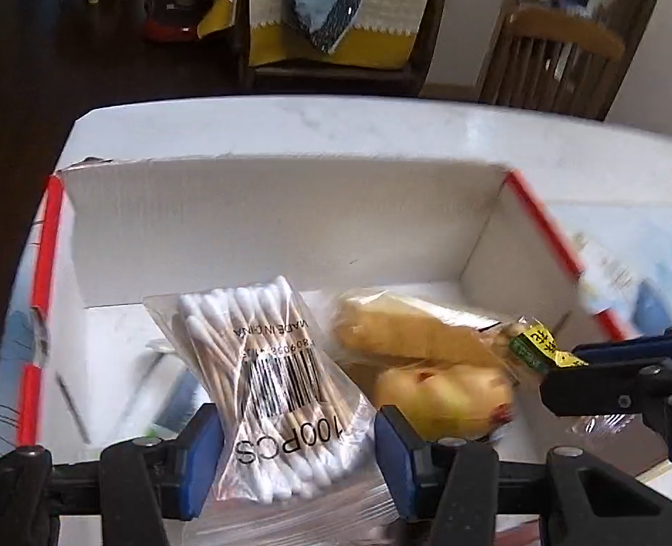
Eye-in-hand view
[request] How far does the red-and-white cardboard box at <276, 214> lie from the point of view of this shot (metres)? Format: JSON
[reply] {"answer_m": 0.316}
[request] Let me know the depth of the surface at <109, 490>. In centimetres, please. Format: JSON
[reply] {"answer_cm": 7.8}
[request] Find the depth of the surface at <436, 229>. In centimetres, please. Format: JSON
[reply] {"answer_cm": 35.8}
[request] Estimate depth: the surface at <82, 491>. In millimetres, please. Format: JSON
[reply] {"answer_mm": 85}
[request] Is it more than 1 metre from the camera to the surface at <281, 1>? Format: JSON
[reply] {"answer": true}
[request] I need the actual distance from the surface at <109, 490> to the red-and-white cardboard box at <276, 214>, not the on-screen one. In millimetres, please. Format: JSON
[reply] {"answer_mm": 248}
